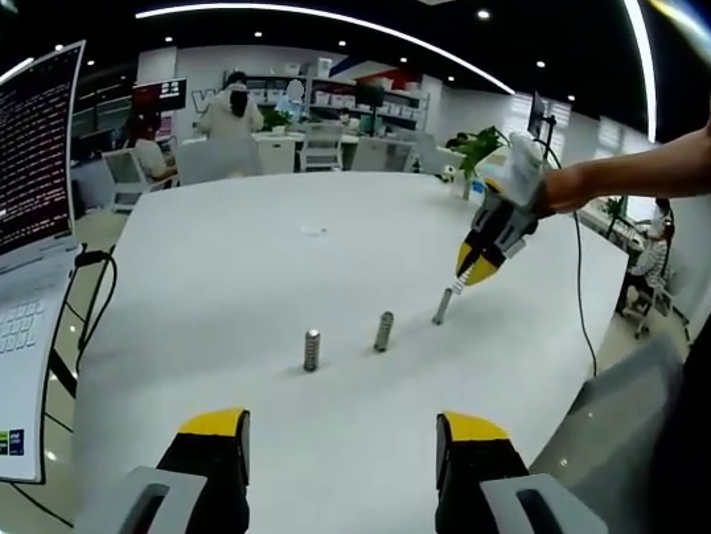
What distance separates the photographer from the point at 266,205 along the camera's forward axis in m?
0.754

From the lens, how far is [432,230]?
28.85 inches

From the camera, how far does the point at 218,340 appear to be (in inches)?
12.48

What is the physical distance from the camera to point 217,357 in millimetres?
293

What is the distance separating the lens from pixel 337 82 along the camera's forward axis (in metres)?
5.012

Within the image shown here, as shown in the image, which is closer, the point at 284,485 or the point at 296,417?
the point at 284,485

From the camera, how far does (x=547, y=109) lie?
14.301 feet

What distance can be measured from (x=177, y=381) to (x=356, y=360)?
0.708 feet

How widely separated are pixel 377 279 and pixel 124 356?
41.6 cm

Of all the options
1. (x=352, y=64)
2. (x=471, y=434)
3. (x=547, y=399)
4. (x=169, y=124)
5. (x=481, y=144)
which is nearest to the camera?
(x=471, y=434)

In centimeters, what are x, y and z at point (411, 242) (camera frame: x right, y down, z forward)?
(13.1, -5.8, 64.4)

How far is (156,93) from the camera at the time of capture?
2039 millimetres

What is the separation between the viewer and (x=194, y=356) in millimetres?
287

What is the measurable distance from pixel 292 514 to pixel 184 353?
0.750 ft

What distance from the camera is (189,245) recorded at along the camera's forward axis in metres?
0.518

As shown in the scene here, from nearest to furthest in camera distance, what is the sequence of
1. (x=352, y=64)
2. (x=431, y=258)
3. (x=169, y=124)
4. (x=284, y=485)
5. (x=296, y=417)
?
(x=284, y=485)
(x=296, y=417)
(x=431, y=258)
(x=169, y=124)
(x=352, y=64)

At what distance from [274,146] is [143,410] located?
2976 mm

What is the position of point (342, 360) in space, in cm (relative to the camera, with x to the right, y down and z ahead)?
(-1.5, 11.1, 32.1)

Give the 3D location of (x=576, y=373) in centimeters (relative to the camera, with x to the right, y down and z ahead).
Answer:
(36.3, 16.3, 32.4)

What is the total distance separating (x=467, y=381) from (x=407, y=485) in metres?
0.159

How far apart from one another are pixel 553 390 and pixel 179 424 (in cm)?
47.1

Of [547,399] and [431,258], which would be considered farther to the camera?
[431,258]

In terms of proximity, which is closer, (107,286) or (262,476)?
(262,476)
